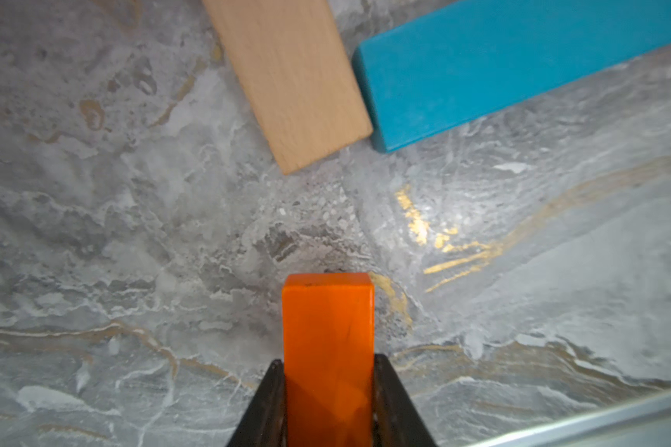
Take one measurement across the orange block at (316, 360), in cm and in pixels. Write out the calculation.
Physical size ≈ 2.8 cm
Endpoints: (284, 360), (373, 360)
Size in the image = 373 − 284 = 89 px
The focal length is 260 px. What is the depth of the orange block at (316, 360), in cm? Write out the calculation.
Depth = focal length × physical size / size in the image = 260 × 2.8 / 89 = 8.2 cm
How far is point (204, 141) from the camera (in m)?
0.109
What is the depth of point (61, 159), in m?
0.102
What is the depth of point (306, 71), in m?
0.082
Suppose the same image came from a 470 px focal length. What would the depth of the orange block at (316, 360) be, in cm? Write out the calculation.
Depth = focal length × physical size / size in the image = 470 × 2.8 / 89 = 14.8 cm
